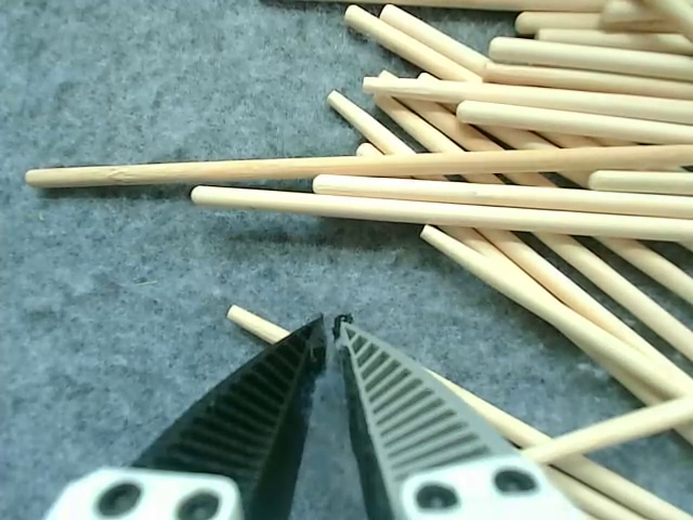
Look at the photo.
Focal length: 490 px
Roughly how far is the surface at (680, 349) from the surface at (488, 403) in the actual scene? Roughly 2.0 inches.
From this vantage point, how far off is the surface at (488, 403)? Roughly 5.0 inches.
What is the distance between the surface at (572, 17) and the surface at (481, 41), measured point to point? Roughly 0.9 inches.
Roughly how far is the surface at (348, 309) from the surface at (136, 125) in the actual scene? Roughly 3.2 inches.
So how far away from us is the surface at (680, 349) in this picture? Roughly 4.9 inches.
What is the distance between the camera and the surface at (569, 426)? Roughly 5.0 inches.
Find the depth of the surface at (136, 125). Roughly 5.7 inches.
